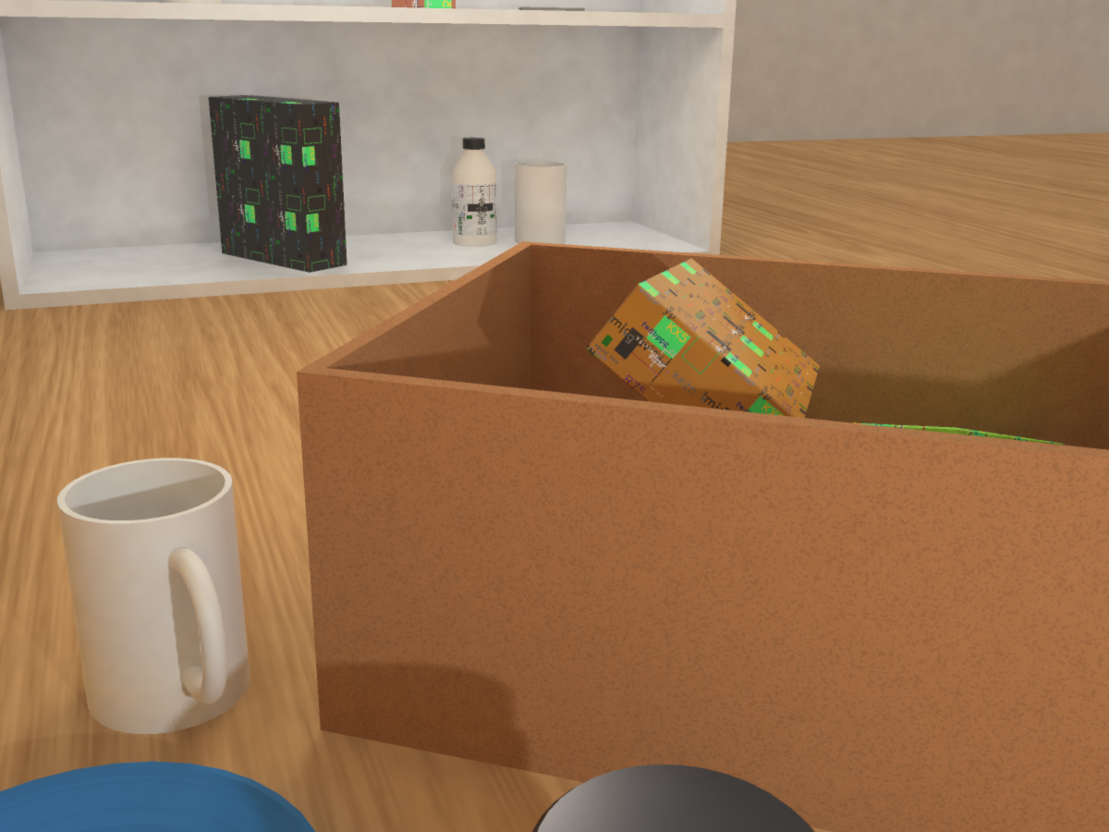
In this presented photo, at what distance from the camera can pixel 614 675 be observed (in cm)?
44.5

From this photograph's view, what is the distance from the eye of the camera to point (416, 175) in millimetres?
1567

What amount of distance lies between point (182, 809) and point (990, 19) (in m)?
3.447

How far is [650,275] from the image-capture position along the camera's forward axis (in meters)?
0.687

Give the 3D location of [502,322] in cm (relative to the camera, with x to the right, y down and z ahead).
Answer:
(-3.2, -5.7, 66.2)

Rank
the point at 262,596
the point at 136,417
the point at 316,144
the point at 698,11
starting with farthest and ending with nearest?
the point at 698,11, the point at 316,144, the point at 136,417, the point at 262,596

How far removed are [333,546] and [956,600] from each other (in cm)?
24.8

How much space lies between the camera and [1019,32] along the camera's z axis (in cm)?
331.3

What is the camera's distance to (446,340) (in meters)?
0.575

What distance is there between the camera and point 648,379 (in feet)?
1.597

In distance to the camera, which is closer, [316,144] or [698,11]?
[316,144]

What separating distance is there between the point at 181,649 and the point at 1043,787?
1.170 ft

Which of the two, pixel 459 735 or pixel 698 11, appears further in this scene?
pixel 698 11

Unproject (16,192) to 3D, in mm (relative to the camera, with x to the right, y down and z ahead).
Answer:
(-633, -263, 1291)

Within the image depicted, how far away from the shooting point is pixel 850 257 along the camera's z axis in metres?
1.547

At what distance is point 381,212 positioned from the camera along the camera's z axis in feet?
5.139

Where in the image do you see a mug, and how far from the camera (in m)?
(152, 593), 0.470 m

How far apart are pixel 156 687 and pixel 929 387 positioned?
46.0cm
